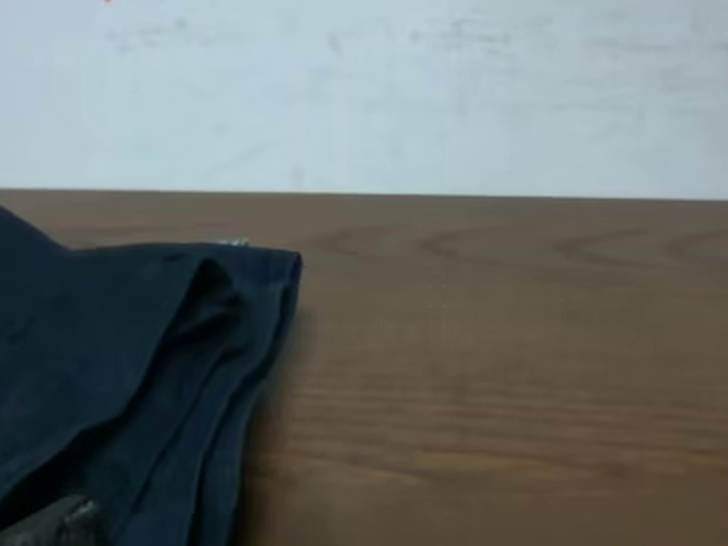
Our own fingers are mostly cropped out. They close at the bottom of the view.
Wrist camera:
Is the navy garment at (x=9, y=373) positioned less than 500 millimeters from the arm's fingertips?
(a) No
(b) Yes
(b)

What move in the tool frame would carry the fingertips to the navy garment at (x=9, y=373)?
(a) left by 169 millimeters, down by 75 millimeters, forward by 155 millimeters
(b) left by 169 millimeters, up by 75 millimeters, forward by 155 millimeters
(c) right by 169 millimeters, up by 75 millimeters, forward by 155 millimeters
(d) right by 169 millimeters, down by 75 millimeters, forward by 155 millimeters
(a)

